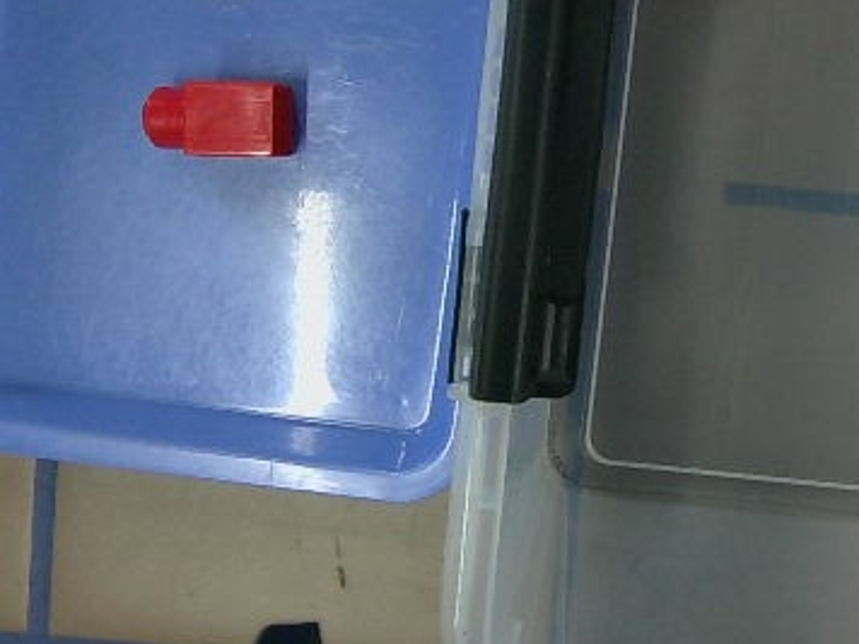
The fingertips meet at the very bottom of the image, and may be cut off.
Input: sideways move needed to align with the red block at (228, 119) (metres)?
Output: left by 0.161 m
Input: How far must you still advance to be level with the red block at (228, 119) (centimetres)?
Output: approx. 31.2 cm
